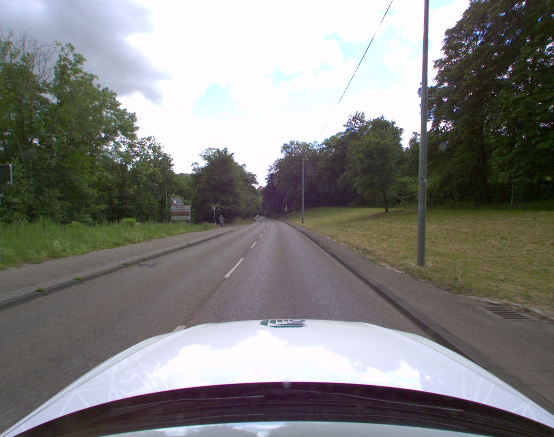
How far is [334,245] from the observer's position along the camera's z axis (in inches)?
489

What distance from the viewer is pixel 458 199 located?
2841 cm

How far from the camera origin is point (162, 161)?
6049 centimetres

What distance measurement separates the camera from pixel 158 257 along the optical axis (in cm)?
1048

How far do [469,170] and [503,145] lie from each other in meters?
7.79

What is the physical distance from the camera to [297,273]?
7.28 meters

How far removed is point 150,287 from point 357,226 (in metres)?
17.0

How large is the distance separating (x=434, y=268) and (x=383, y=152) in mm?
24294

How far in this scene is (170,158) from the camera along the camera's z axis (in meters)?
61.2

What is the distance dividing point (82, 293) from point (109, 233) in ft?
35.4

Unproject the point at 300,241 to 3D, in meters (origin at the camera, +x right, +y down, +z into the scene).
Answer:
(1.34, 1.29, 15.89)

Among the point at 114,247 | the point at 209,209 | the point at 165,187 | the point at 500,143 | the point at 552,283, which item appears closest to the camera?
the point at 552,283

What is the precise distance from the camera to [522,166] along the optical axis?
58.9 ft

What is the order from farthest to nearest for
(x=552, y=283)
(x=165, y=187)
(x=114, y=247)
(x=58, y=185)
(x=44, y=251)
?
(x=165, y=187) → (x=58, y=185) → (x=114, y=247) → (x=44, y=251) → (x=552, y=283)

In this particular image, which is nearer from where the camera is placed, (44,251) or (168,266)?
(168,266)

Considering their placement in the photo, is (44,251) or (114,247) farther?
(114,247)

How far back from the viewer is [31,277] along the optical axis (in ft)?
21.6

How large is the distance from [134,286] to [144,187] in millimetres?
52044

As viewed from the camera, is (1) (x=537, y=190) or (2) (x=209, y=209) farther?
(2) (x=209, y=209)

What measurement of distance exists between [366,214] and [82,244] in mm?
26781

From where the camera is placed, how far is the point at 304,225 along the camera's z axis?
108 feet

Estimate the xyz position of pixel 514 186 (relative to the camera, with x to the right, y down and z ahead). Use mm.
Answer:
(20729, -2792, 23911)

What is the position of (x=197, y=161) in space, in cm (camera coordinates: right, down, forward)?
(-1973, -1387, 6831)
